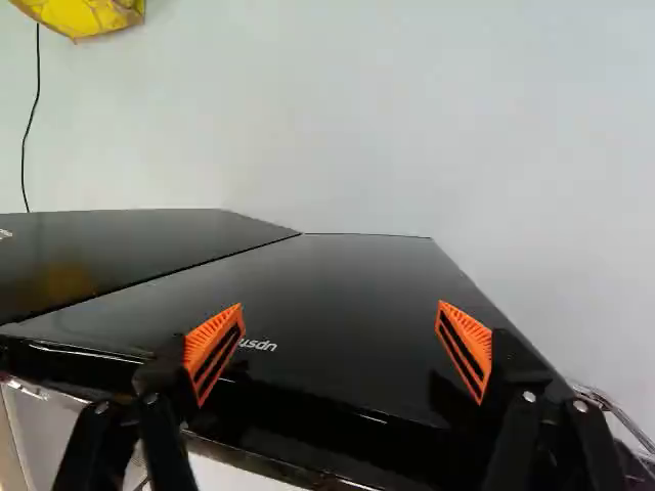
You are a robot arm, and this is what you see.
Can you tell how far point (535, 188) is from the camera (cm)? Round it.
73 cm

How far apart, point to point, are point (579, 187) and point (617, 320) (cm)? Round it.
43 cm

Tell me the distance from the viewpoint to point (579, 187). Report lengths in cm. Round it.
70 cm

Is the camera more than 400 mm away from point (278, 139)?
yes

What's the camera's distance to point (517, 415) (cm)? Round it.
10 cm

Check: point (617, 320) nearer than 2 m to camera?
yes

